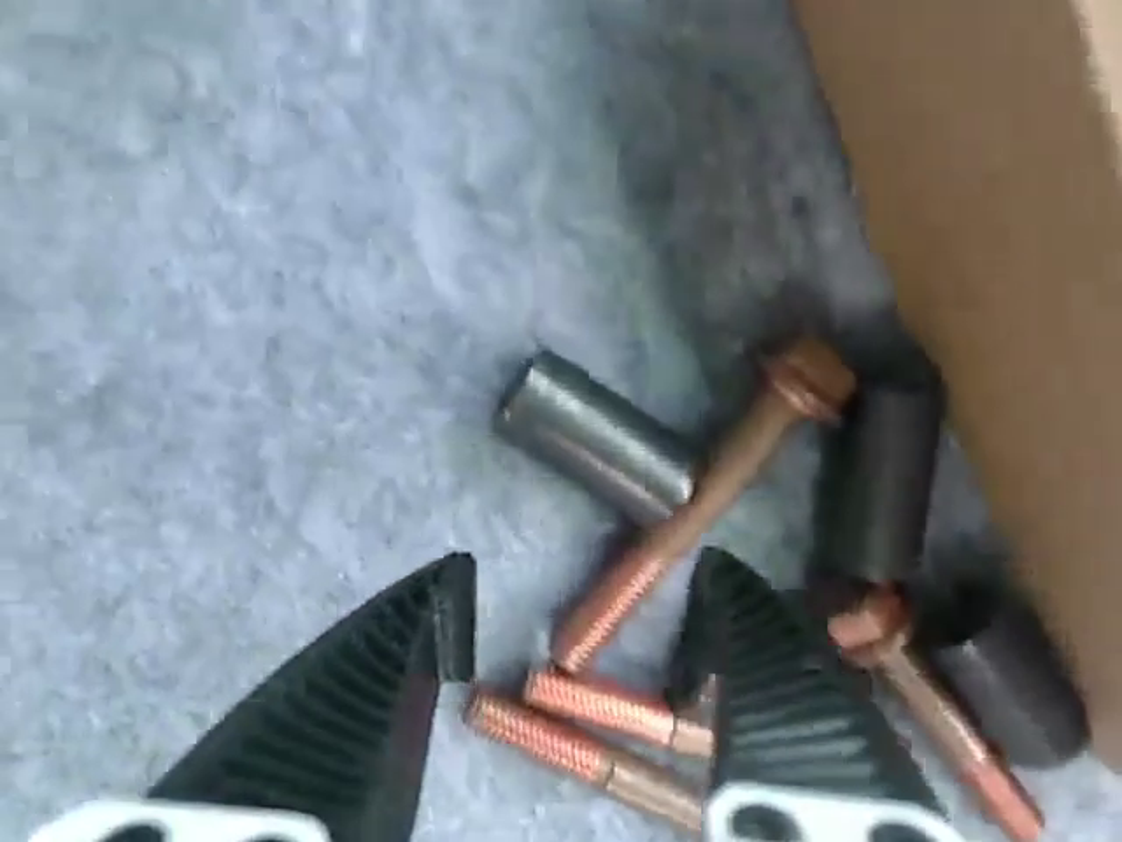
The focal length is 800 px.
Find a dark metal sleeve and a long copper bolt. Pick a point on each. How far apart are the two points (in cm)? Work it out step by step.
Dark metal sleeve: at (563, 416), depth: about 14.8 cm
Long copper bolt: at (812, 381), depth: about 15.0 cm
Gap across the image: about 4.7 cm
Depth gap = 15.0 - 14.8 = 0.2 cm
Total distance = sqrt(gap across the image^2 + depth gap^2) = sqrt(4.7^2 + 0.2^2) = 4.7 cm
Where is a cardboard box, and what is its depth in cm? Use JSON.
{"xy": [991, 218], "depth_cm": 10.6}
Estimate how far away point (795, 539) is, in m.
0.169
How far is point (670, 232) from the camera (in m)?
0.157
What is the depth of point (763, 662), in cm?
9.6
